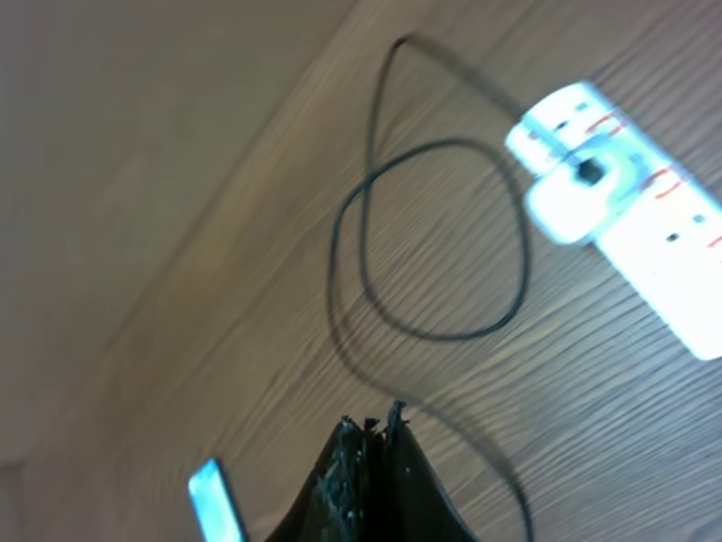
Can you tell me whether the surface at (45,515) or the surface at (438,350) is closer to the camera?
The surface at (438,350)
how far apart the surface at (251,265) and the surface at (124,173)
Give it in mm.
178 millimeters
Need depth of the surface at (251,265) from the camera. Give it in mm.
600 millimeters
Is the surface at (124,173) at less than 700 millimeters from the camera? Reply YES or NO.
YES
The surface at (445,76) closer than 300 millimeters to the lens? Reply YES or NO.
NO
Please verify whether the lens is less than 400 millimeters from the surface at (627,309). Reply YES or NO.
YES
